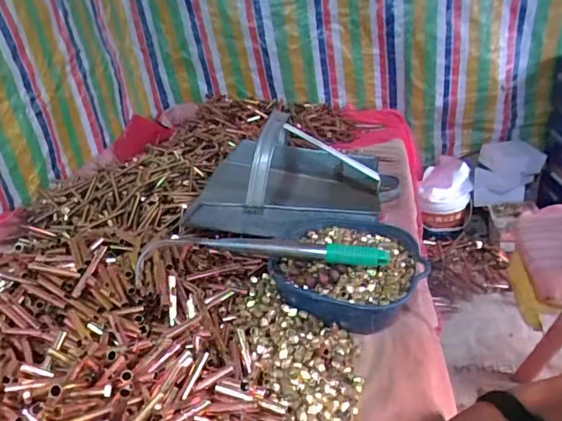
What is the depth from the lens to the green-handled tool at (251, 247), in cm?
64.6
